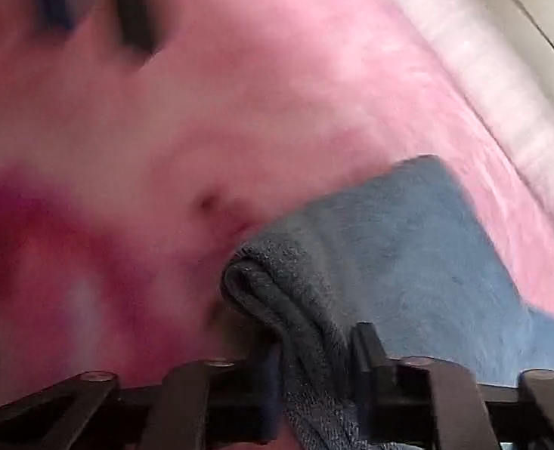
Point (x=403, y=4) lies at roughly 779 mm from the camera.
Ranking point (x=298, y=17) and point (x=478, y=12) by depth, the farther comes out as point (x=478, y=12).
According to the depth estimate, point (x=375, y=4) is 776 mm from the camera.
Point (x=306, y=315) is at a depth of 157 mm.
